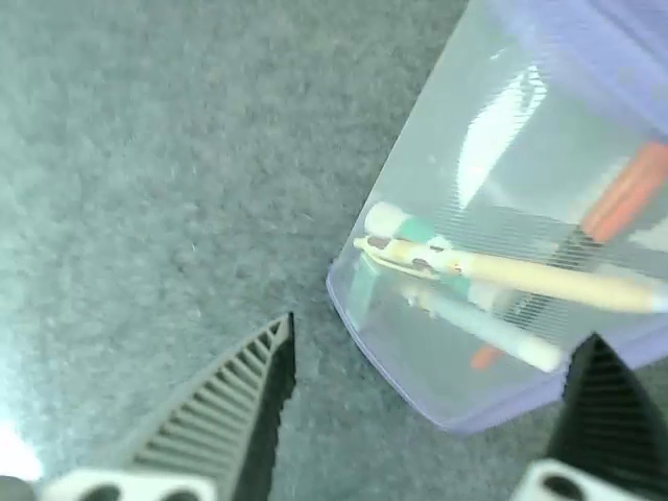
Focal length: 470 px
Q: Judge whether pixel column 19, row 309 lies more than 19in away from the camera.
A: No.
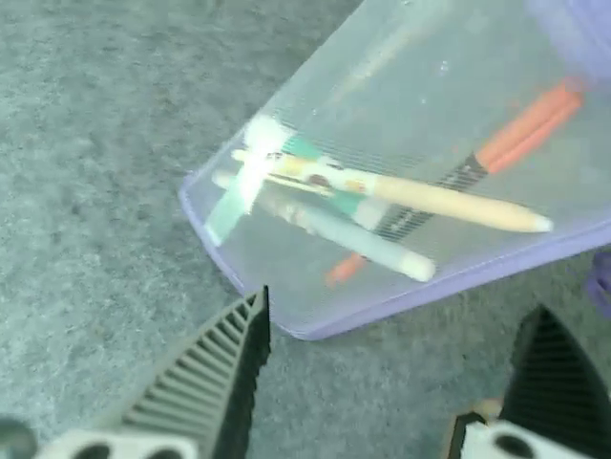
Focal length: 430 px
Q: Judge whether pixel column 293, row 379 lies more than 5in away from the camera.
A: Yes.
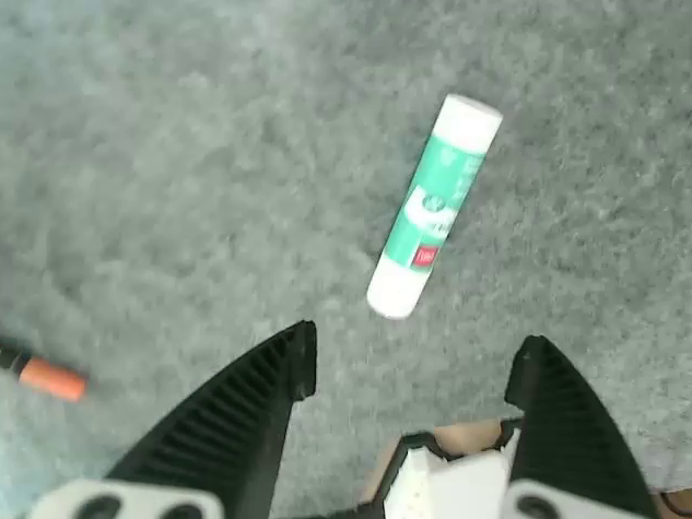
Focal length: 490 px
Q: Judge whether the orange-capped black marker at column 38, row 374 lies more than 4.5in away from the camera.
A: Yes.
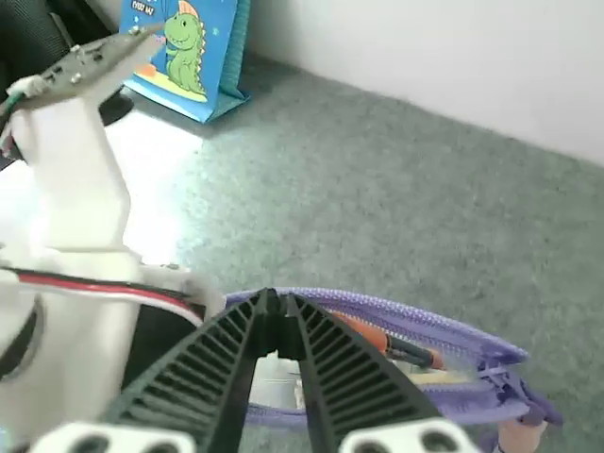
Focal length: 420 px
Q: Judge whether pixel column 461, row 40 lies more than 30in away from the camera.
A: No.
